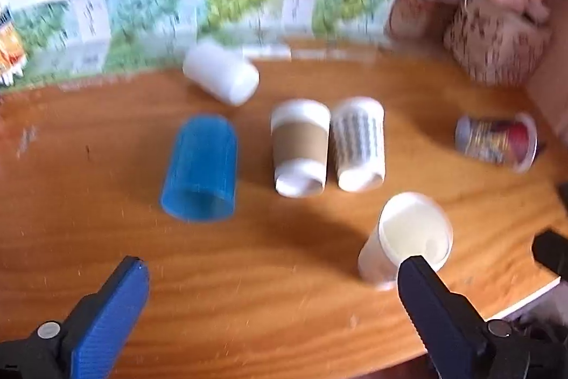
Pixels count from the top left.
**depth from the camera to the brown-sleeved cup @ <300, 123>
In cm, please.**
34.6 cm

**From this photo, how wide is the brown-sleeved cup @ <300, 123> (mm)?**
58 mm

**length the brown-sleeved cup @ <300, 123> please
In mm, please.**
106 mm

